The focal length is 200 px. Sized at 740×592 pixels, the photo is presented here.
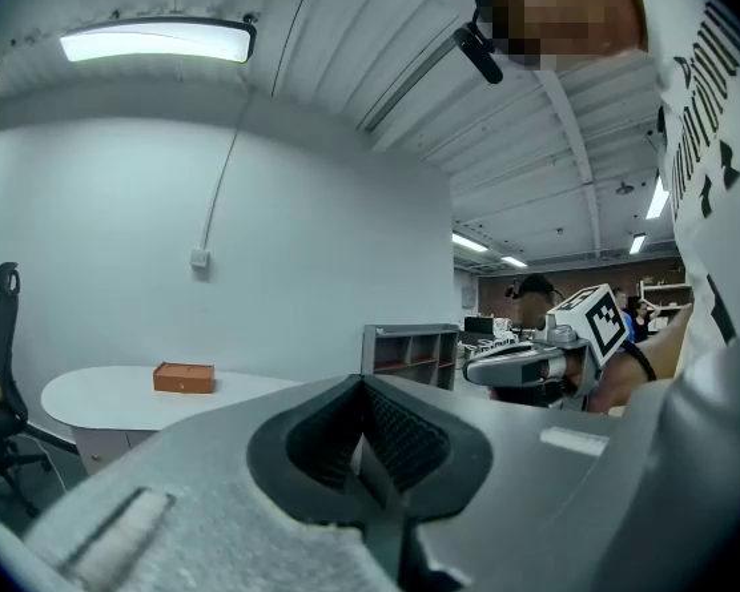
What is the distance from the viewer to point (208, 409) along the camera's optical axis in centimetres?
55.3

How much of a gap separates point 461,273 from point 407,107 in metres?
4.289

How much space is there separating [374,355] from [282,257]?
81.3cm

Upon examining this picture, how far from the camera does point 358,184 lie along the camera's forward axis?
1.310 m

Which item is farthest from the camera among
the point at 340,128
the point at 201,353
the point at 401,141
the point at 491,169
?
the point at 491,169

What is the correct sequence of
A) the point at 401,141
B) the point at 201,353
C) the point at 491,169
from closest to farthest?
the point at 201,353 < the point at 401,141 < the point at 491,169

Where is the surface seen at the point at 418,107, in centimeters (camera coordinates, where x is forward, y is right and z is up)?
(95.5, 33.2, 119.0)

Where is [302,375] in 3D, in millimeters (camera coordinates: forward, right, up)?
(1131, -396, -485)

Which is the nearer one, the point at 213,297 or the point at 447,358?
the point at 213,297

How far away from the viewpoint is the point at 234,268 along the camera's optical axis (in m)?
0.926

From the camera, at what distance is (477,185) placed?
2.028 metres

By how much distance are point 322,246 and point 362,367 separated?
83.9cm

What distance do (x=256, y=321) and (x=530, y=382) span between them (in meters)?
1.133

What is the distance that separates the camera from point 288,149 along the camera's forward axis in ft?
3.397

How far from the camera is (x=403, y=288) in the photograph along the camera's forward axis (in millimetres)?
1533

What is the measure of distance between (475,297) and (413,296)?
432.8 cm

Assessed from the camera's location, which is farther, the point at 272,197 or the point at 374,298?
the point at 374,298

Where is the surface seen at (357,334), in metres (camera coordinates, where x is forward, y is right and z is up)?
(1.323, -0.082, -0.257)

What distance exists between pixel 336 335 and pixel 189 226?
1.055 meters

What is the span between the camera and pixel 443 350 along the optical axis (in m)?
1.715

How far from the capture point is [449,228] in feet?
6.071

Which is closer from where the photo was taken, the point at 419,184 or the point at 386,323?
the point at 386,323

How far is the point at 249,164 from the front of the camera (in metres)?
0.923
